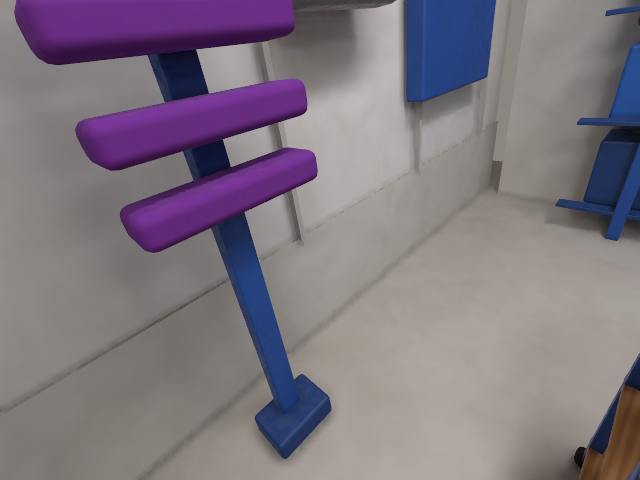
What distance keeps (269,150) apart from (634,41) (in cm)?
277.1

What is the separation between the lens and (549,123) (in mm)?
2762

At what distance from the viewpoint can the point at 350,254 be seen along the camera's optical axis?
2090mm

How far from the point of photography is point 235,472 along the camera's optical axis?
139.8 cm

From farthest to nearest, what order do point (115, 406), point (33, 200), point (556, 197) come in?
point (556, 197) → point (115, 406) → point (33, 200)

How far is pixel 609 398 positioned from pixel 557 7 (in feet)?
9.051

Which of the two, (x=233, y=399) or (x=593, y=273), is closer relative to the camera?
(x=233, y=399)

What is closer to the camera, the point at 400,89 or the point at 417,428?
the point at 417,428

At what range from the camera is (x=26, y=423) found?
3.469ft

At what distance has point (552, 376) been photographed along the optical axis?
1564mm

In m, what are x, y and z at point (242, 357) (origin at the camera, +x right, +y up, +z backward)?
(-0.416, -0.630, -1.666)

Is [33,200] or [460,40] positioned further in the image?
[460,40]

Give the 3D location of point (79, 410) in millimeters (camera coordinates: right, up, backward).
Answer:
(-902, -640, -1165)

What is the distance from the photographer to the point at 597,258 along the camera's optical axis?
2.258m

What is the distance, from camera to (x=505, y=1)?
267.4 cm

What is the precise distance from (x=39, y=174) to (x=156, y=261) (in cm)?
45.5

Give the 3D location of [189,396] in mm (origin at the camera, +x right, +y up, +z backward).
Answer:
(-629, -754, -1496)

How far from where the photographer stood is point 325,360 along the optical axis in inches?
72.53

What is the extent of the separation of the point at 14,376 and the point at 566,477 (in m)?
2.030

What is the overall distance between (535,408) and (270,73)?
1915mm

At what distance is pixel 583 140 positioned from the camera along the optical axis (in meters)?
2.649

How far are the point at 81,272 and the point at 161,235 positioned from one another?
59.2 cm

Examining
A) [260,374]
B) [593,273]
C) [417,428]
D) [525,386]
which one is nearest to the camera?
[417,428]
